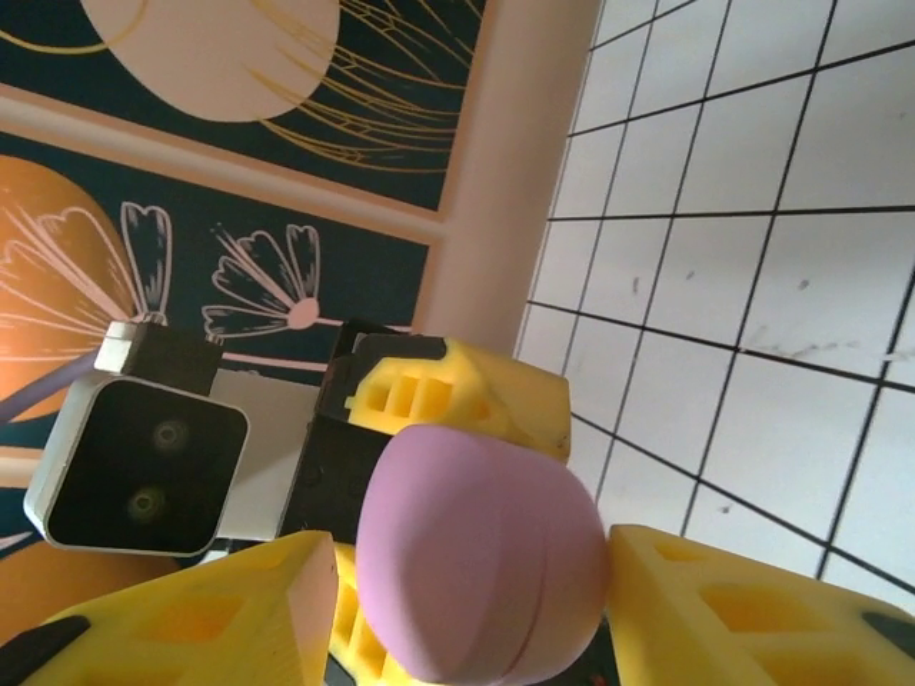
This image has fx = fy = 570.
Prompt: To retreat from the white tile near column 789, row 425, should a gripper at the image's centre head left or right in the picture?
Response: left

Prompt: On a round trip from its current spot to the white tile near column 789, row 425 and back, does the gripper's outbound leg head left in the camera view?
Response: no

